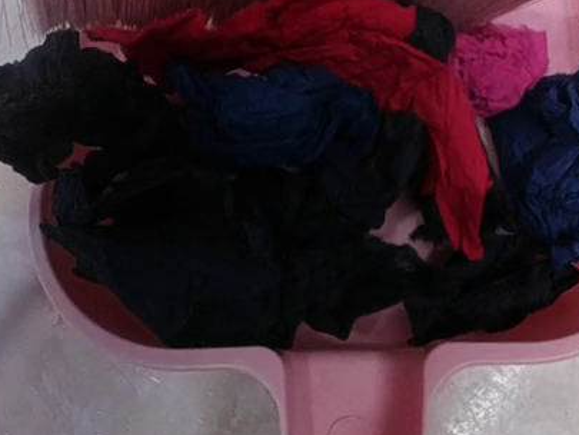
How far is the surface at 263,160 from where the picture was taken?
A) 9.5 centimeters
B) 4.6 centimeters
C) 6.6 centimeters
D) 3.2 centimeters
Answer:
A
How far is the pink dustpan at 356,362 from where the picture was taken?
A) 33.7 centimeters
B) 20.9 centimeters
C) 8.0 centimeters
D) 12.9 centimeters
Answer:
C
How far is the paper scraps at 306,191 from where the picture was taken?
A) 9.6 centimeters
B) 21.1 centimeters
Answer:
A
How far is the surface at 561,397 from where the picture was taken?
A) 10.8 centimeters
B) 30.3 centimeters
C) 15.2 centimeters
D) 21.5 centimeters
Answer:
A
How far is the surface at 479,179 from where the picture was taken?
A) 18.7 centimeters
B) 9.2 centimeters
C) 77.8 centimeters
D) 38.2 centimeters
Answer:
B
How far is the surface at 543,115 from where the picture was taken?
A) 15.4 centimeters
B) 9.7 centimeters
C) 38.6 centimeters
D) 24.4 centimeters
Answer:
B
